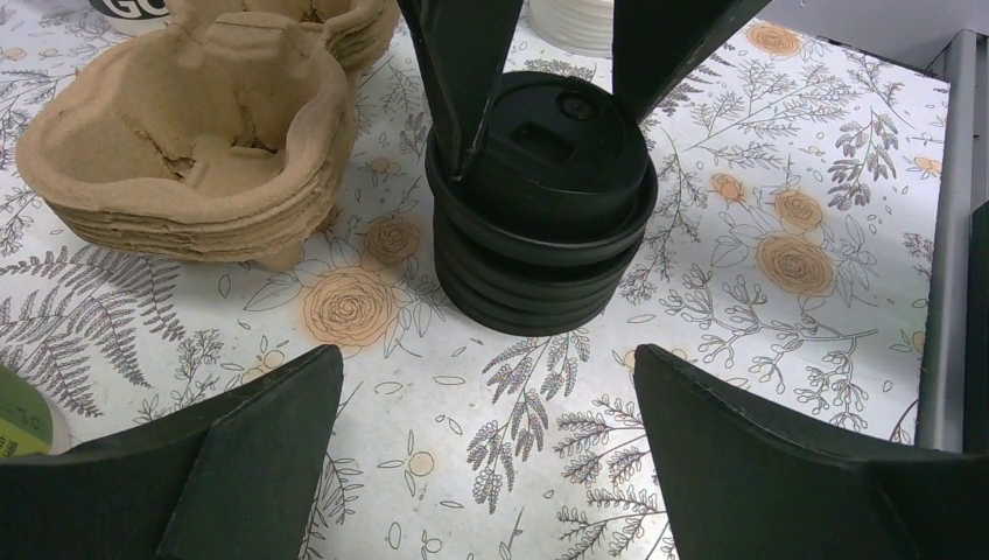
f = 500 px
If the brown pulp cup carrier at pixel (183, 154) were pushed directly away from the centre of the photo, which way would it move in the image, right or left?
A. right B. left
B
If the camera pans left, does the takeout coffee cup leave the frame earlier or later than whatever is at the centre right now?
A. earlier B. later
B
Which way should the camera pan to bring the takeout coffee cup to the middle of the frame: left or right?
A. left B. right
A
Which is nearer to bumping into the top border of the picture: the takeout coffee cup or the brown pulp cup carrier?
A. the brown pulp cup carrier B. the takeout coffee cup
B
